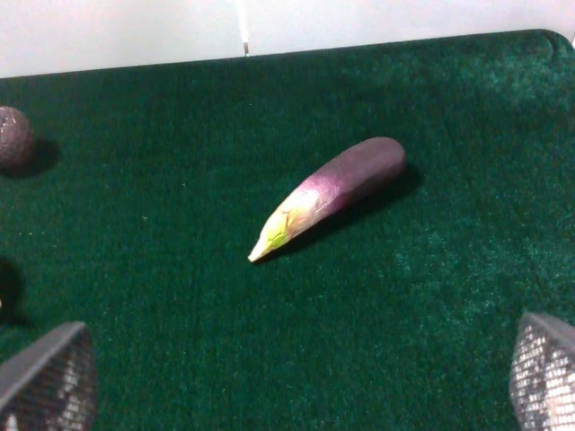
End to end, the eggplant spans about 150 mm.
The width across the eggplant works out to 39 mm.
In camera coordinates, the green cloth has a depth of 436 mm.
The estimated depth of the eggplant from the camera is 467 mm.
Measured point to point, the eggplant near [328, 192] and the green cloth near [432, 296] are 120 mm apart.
